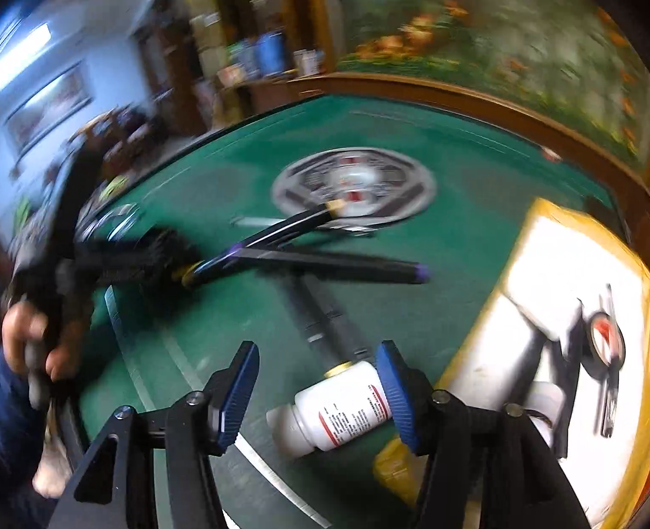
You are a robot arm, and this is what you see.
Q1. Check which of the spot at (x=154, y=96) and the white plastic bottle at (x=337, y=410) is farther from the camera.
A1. spot at (x=154, y=96)

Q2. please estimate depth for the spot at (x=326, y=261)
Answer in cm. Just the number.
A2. 19.0

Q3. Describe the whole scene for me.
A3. Two black gripper jaws with blue pads are over a green table, near dark markers and a small white bottle with a printed label. On the right, a yellow-edged surface with a white middle holds several items, including a roll of black tape. On the left, a hand holds another black device, and the room behind is blurry.

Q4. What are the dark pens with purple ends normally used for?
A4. Writing or marking

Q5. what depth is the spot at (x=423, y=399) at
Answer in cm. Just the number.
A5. 7.4

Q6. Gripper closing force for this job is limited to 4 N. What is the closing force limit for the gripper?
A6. 4 N

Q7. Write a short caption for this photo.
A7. A gripper reaches toward a small bottle and some markers on a green table.

